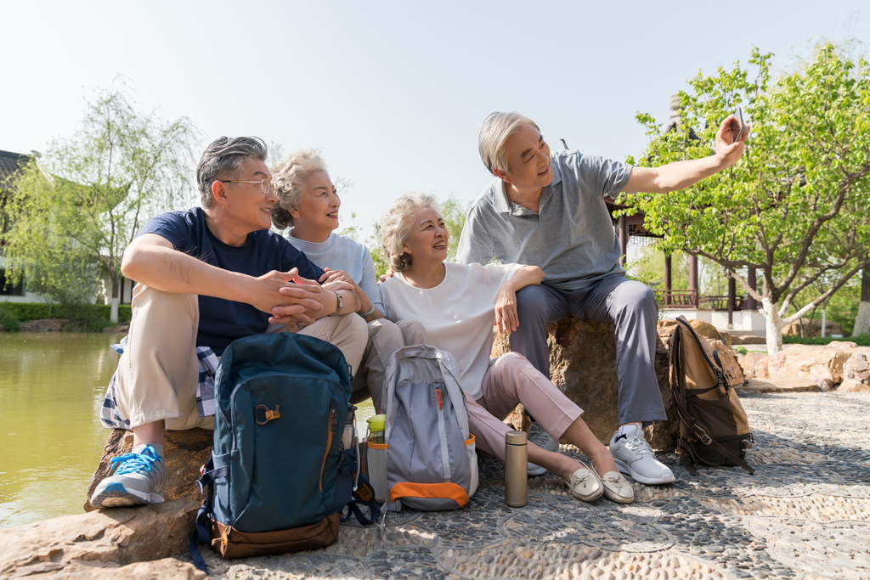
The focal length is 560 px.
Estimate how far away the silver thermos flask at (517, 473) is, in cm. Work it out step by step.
Edge pixels: (516, 430), (515, 507)
Real size ~ 29.0 cm
Size in the image = sqrt((516 - 515)**2 + (507 - 430)**2) = 77 px
Depth = focal length * real size / size in the image = 560 * 29.0 / 77 = 210.9 cm
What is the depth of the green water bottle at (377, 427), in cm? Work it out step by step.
Edge pixels: (376, 414), (375, 443)
Real size ~ 10.8 cm
Size in the image = sqrt((376 - 375)**2 + (443 - 414)**2) = 29 px
Depth = focal length * real size / size in the image = 560 * 10.8 / 29 = 208.6 cm
